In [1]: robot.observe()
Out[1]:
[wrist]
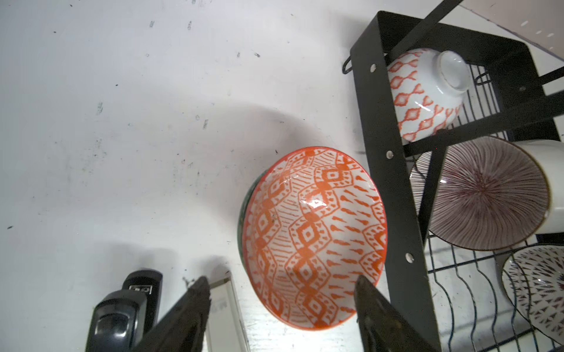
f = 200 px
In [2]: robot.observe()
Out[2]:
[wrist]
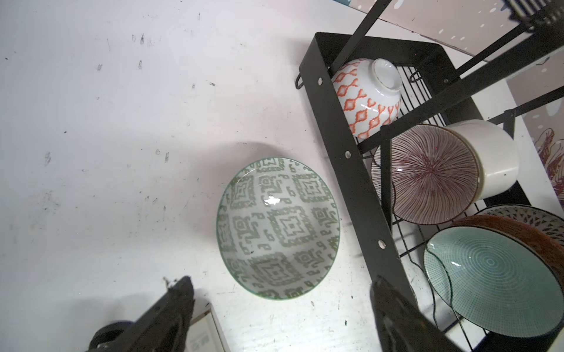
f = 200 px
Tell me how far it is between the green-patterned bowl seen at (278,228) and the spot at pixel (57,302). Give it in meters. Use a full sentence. The real-world distance between the green-patterned bowl seen at (278,228) and the spot at pixel (57,302) is approximately 0.193 metres.
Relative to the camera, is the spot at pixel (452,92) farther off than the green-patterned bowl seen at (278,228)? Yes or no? No
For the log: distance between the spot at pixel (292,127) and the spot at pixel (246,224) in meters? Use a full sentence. The vector from the spot at pixel (292,127) to the spot at pixel (246,224) has a length of 0.142 metres.
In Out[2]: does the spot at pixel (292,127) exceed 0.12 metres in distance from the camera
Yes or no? Yes
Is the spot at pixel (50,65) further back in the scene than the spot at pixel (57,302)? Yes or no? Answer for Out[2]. Yes
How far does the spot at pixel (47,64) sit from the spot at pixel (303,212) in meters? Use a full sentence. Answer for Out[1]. A string stretched from the spot at pixel (303,212) to the spot at pixel (47,64) would measure 0.280 metres.
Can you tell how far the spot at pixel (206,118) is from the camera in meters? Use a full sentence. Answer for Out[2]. The range from the camera to the spot at pixel (206,118) is 0.246 metres.
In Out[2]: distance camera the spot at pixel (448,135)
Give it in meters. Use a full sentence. Looking through the camera, the spot at pixel (448,135) is about 0.225 metres away.
